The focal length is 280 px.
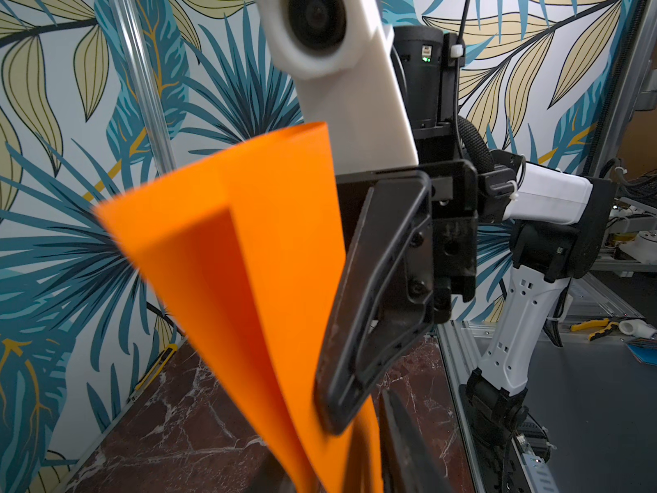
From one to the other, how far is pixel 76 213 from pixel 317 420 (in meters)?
0.701

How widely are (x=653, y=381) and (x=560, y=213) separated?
62.2cm

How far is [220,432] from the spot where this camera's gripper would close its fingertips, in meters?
0.609

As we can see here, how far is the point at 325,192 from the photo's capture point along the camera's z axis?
0.073m

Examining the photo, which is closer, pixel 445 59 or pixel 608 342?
pixel 445 59

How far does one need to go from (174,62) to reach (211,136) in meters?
0.160

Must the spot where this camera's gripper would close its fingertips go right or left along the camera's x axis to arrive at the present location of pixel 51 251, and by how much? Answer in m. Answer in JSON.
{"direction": "left", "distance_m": 0.500}

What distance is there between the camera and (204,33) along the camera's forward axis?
2.030 feet

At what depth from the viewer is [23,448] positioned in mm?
488

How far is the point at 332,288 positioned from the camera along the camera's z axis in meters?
0.078

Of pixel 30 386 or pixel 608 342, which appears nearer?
pixel 30 386

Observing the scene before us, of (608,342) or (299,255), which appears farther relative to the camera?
(608,342)

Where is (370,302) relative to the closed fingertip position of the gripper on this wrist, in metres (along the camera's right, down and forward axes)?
(0.006, -0.035, -0.015)

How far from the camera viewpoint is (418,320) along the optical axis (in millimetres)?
110

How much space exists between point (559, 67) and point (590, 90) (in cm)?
8.5

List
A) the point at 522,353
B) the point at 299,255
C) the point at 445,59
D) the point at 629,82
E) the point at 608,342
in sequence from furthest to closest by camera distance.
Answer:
the point at 608,342 > the point at 629,82 > the point at 522,353 > the point at 445,59 > the point at 299,255

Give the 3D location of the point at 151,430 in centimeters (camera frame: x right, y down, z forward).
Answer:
(-36.0, 35.4, 58.8)

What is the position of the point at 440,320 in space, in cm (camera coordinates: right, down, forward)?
(5.3, 3.2, 12.6)

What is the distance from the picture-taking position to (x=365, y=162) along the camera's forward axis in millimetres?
130

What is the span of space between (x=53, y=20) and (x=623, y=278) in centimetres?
175.1

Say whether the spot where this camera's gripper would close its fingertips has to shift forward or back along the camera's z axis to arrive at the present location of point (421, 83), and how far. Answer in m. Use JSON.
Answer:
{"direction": "forward", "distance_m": 0.077}

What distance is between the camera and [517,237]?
0.404m

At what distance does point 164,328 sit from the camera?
78.3cm

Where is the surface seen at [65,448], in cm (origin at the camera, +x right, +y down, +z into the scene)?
(-49.2, 35.6, 55.0)

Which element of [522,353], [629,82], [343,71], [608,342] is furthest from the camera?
[608,342]

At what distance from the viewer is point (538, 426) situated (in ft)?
1.702

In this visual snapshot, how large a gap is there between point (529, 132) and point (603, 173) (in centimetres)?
17.3
